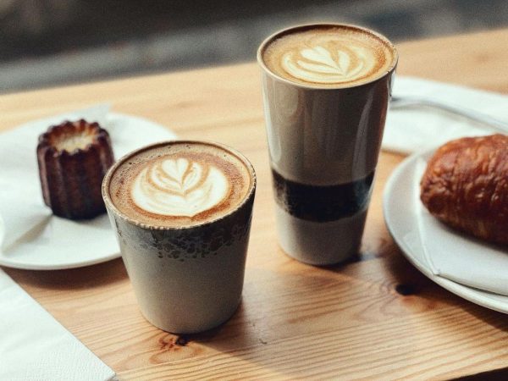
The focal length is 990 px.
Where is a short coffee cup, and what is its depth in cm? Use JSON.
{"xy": [182, 230], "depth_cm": 46.6}
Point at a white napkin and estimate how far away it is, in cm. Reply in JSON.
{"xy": [434, 119], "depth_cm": 67.2}
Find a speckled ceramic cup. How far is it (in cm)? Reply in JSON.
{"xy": [185, 261], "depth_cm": 47.9}
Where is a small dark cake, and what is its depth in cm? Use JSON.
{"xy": [74, 168], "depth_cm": 58.4}
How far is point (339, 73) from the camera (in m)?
0.517
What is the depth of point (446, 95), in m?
0.696
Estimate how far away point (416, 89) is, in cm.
70.3
